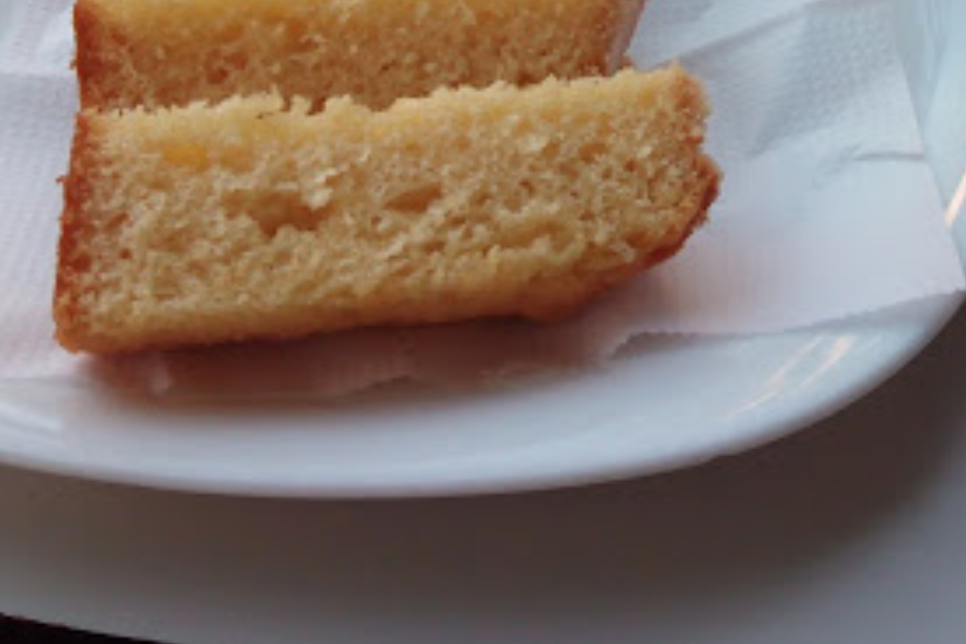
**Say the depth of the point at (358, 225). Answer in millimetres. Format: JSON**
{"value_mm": 333}

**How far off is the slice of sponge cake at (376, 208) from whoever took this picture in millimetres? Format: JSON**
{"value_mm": 335}

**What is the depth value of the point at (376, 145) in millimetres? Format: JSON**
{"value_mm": 345}

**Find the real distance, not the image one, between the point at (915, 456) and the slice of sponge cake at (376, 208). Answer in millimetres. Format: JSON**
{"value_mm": 80}

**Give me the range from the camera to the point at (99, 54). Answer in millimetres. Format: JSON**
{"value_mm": 366}

